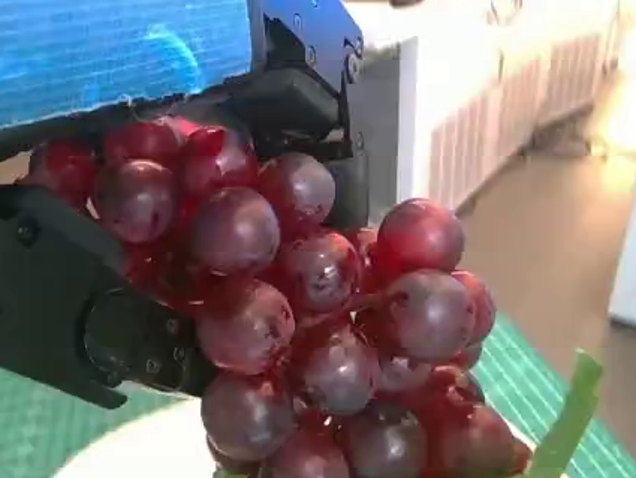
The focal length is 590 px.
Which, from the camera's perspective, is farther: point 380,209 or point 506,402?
point 380,209

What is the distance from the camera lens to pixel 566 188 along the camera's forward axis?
2333 millimetres

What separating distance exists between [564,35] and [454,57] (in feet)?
3.497

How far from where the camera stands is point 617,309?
1.581m

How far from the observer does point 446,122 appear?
1.866 meters

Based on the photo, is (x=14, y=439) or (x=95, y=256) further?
(x=14, y=439)

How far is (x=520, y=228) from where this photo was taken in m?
2.057

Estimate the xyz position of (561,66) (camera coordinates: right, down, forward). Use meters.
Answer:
(1.071, -0.763, 2.666)

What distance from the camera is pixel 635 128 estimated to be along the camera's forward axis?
2873 mm

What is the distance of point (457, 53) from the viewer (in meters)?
1.790

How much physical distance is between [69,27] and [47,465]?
338 millimetres

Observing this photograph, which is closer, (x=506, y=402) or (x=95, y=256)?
(x=95, y=256)

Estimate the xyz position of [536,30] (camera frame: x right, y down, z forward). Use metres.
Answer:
(0.839, -0.805, 2.314)

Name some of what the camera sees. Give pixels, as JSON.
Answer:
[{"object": "grapes", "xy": [303, 339]}]

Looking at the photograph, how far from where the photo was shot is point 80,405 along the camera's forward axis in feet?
1.223

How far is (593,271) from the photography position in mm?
1828

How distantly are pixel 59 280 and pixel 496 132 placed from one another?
2.322 meters

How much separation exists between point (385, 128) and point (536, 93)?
3.545 ft
